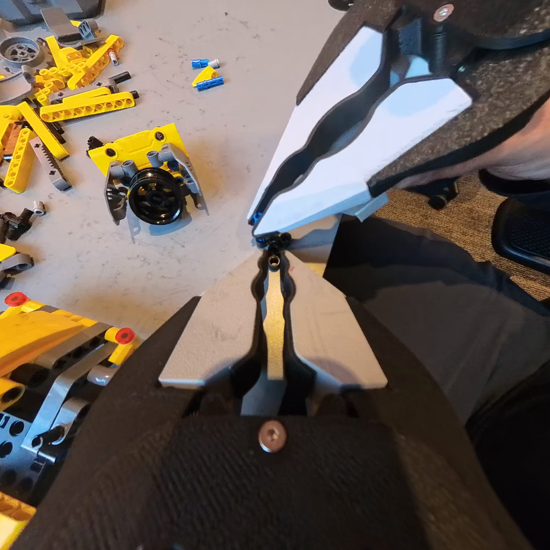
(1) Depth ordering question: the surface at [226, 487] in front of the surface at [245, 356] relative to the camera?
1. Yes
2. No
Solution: 1. Yes
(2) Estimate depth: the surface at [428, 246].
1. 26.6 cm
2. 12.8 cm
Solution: 1. 26.6 cm
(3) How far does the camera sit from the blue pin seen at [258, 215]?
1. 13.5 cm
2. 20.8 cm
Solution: 1. 13.5 cm
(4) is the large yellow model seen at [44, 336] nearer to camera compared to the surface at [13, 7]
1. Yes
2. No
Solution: 1. Yes
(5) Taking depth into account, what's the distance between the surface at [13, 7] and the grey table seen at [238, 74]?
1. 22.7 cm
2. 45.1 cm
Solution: 1. 22.7 cm
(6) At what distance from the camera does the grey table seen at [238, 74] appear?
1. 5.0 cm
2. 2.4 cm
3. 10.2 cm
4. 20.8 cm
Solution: 4. 20.8 cm
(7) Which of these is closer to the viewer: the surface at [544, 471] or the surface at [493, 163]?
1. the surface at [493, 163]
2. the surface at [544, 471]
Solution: 1. the surface at [493, 163]
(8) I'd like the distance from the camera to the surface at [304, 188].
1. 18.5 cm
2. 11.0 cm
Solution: 2. 11.0 cm
